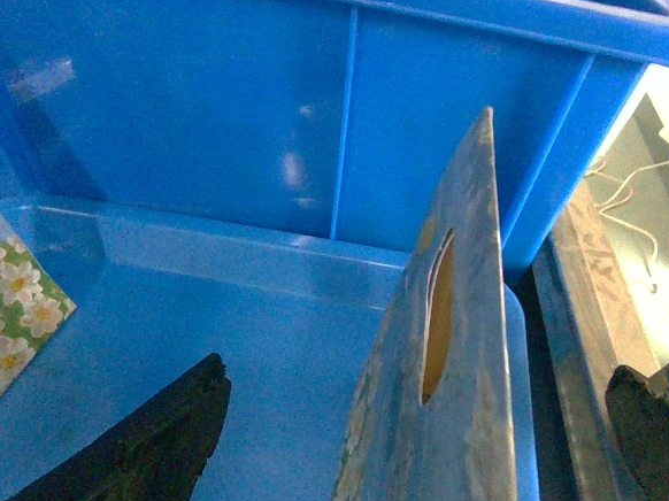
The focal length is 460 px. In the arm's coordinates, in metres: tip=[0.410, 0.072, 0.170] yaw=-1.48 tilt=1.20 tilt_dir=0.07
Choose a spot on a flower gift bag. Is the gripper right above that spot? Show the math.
Flower gift bag: at (430, 407)
Where the gripper would land: (414, 385)
Gap right in the picture ≈ 0.002 m
Gap up in the picture ≈ -0.009 m
Picture right, in the arm's axes = (cos(yaw), sin(yaw)) = (cos(-1.48), sin(-1.48)) = (0.091, -0.996)
Picture up, in the arm's axes = (-sin(yaw), cos(yaw)) = (0.996, 0.091)
Move = gap right * picture right + gap up * picture up = 0.002 * (0.091, -0.996) + (-0.009) * (0.996, 0.091) = (-0.009, -0.003) m
Goal = tip + move = (0.410, 0.072) + (-0.009, -0.003) = (0.401, 0.069) m
Distance to move = sqrt((-0.009)^2 + (-0.003)^2) = 0.009 m
Lined up (within 0.02 m)? 0.009 < 0.02, so yes
